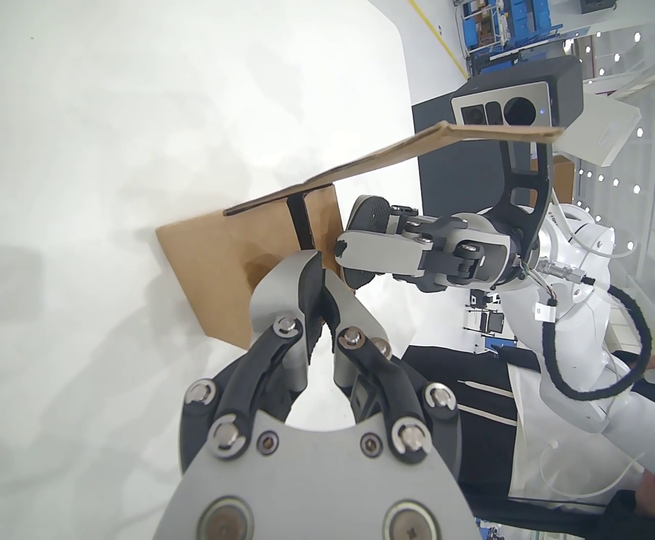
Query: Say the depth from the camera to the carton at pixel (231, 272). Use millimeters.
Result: About 126 mm
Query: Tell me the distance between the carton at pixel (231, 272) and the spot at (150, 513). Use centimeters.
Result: About 17 cm
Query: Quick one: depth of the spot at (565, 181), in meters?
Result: About 0.81 m
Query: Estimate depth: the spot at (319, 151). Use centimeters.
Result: About 27 cm
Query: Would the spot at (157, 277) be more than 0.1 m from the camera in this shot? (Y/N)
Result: Y
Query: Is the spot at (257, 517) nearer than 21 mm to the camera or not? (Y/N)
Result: N
